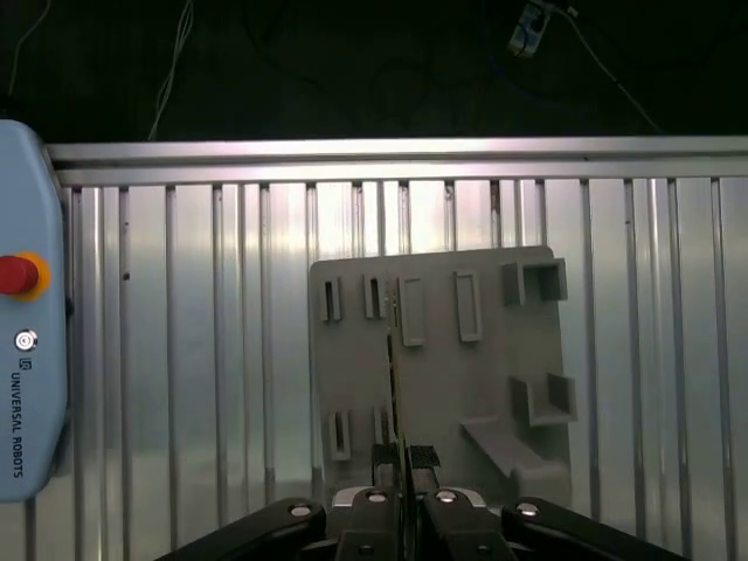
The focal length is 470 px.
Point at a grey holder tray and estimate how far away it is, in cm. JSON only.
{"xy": [486, 390], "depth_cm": 38.6}
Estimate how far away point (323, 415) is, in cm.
38.0
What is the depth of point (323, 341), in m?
0.384
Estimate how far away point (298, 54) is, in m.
1.212
